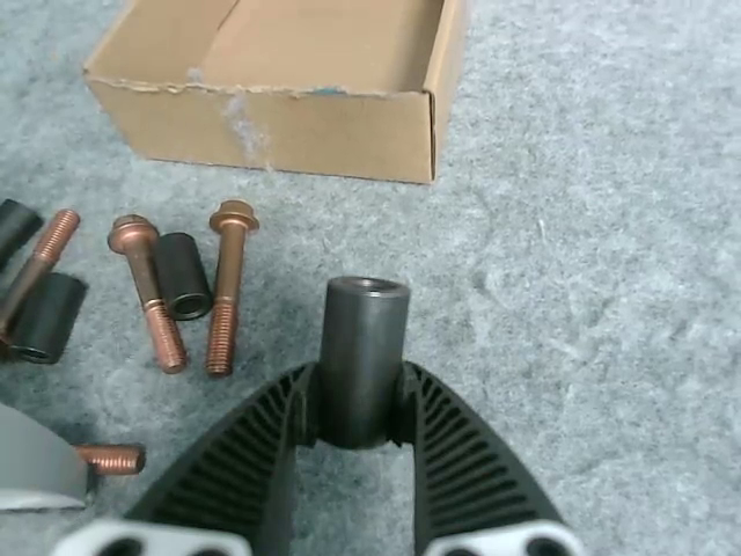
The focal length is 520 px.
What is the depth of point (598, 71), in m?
0.265
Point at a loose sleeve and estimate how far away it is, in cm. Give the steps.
Position in the image: (183, 273)
Opposite edges: (168, 233), (193, 318)
Size in pixels = √((193 - 168)² + (318 - 233)²) = 89 px
Real size ≈ 3.8 cm
Distance = focal length · real size / size in pixels = 520 · 3.8 / 89 = 22.2 cm
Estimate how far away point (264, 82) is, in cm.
28.4
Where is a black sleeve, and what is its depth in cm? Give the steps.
Position in the image: (362, 348)
Opposite edges: (319, 358), (400, 367)
Size in pixels = √((400 - 319)² + (367 - 358)²) = 81 px
Real size ≈ 1.9 cm
Distance = focal length · real size / size in pixels = 520 · 1.9 / 81 = 12.2 cm
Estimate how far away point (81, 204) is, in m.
0.253
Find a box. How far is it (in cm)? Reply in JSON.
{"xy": [288, 129], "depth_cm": 21.7}
